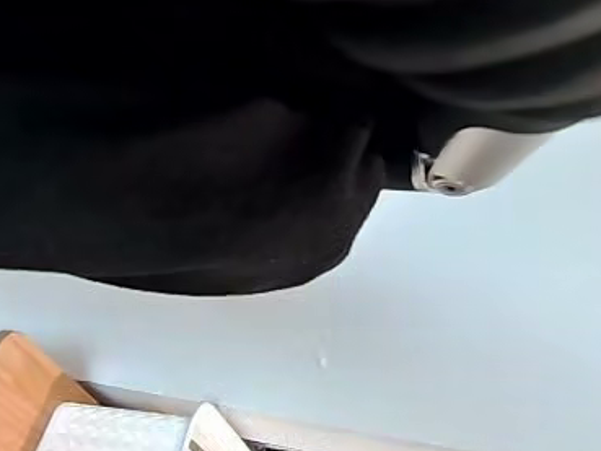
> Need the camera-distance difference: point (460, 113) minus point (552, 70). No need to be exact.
23 millimetres
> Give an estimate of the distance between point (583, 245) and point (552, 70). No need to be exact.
412 millimetres
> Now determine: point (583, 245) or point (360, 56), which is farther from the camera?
point (583, 245)
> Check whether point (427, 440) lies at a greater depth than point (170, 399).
no
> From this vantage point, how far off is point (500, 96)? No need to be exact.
75 millimetres
